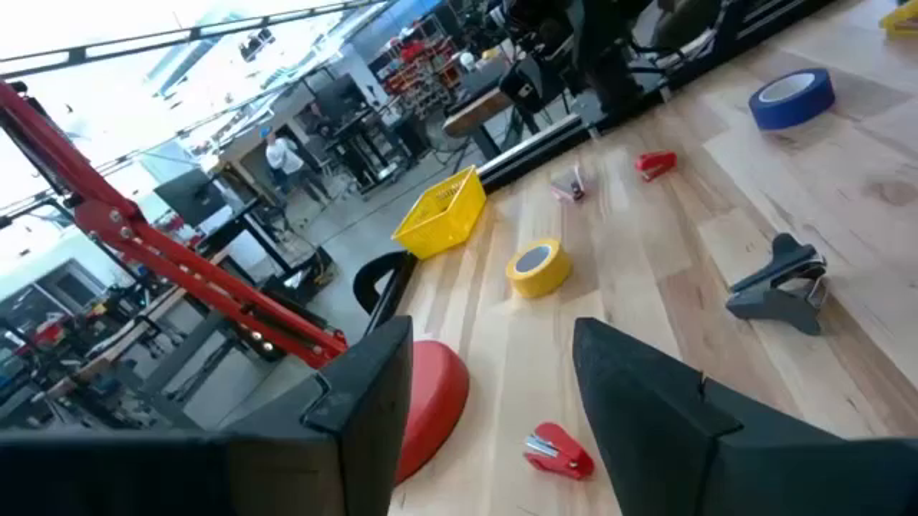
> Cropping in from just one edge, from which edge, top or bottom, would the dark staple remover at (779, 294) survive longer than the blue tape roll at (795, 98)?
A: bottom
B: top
B
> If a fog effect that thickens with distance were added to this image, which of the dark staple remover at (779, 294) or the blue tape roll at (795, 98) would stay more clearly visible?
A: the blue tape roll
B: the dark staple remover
B
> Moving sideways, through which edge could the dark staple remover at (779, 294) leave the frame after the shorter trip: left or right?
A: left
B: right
B
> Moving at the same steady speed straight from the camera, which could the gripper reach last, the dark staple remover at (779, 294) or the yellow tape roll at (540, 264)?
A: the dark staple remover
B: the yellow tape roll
B
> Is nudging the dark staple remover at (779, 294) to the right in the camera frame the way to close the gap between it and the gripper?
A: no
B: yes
A
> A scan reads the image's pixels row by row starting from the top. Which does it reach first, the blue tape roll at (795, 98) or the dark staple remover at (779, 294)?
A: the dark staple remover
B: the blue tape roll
B
